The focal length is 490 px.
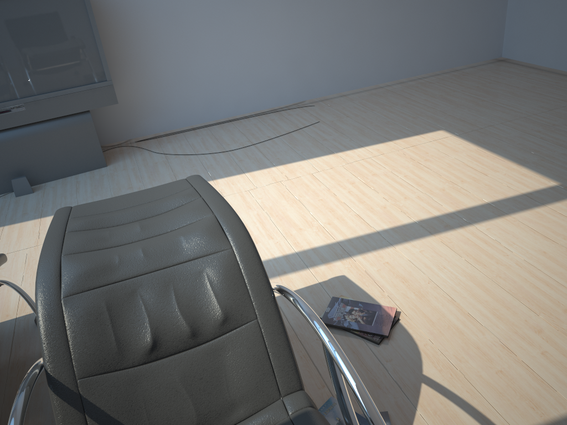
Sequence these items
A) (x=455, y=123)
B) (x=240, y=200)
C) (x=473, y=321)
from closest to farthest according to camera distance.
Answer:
(x=473, y=321) < (x=240, y=200) < (x=455, y=123)

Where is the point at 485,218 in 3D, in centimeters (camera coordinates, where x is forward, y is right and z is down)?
(289, 119, 4)

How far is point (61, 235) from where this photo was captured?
178cm

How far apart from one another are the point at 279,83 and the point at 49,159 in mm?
2282

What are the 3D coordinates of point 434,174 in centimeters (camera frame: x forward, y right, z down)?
(345, 106, -27)

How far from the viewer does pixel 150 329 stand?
151 centimetres

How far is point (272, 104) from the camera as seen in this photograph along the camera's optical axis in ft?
16.6

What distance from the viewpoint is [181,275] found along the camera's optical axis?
162 cm

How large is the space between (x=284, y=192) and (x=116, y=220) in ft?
5.58

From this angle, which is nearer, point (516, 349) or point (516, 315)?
point (516, 349)

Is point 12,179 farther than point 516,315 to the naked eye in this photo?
Yes

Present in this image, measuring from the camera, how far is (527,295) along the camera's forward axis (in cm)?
228

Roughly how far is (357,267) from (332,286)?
21 cm

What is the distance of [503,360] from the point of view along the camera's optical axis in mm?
1967

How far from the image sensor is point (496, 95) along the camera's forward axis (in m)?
4.78

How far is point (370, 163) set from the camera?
3.73 m

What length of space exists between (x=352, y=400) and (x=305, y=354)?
0.30 m

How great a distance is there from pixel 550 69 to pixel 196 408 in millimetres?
5348

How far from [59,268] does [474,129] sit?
3507 mm

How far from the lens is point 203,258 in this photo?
5.41 feet

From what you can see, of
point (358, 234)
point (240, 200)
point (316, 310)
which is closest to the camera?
point (316, 310)

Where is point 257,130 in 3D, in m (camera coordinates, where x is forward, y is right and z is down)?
(4.63, -0.24, -0.77)

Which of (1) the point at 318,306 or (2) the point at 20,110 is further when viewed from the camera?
(2) the point at 20,110
